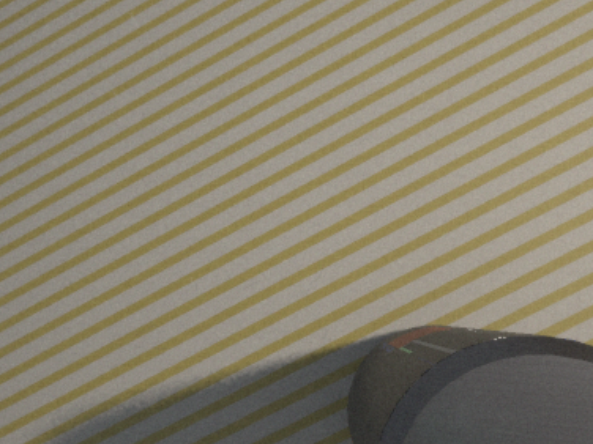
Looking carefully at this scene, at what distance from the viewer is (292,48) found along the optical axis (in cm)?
25.2

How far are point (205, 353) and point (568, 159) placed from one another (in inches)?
7.14

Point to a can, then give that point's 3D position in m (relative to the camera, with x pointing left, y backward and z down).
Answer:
(529, 432), at (-0.050, -0.114, 0.045)

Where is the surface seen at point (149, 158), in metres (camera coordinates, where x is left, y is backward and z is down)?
(0.074, -0.245, -0.032)

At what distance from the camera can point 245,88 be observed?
24.9 centimetres

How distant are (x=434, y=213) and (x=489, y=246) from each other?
2.7cm

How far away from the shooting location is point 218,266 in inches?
9.21

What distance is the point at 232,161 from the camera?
0.797 feet

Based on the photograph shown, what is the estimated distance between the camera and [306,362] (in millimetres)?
225

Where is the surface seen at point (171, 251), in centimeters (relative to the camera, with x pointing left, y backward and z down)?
(6.0, -23.6, 1.4)

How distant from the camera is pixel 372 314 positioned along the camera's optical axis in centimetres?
22.8

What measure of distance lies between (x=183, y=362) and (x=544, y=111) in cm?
19.8

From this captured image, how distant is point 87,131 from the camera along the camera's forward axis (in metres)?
0.249

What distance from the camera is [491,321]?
225 mm
